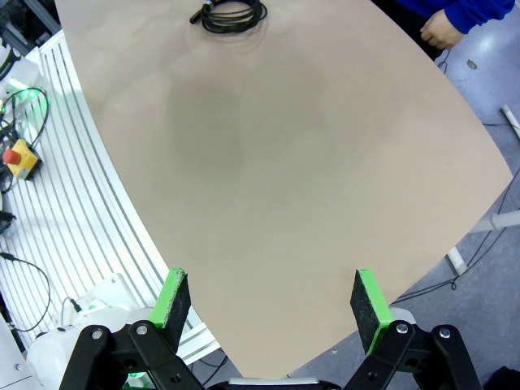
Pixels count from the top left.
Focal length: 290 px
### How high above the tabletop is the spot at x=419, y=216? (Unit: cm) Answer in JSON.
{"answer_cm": 0.0}

